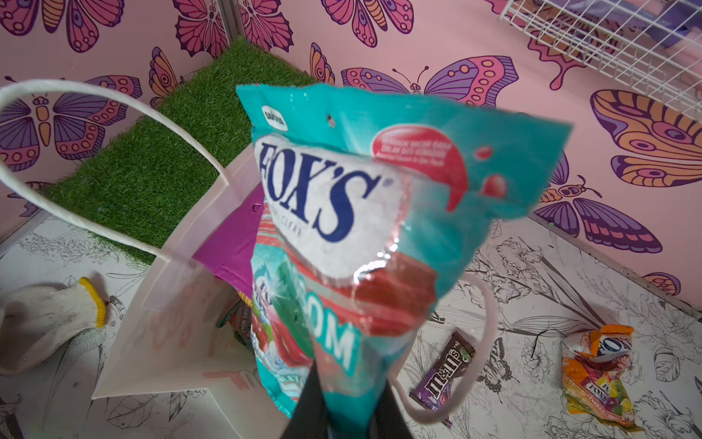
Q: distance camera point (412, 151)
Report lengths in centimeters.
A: 6 centimeters
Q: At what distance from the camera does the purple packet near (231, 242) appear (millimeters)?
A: 205 millimeters
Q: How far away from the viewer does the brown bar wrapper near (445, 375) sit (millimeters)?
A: 376 millimeters
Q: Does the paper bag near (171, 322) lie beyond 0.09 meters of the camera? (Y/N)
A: Y
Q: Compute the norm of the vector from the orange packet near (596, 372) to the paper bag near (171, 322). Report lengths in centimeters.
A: 57 centimeters
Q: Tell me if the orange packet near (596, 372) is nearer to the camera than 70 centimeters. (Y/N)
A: Y
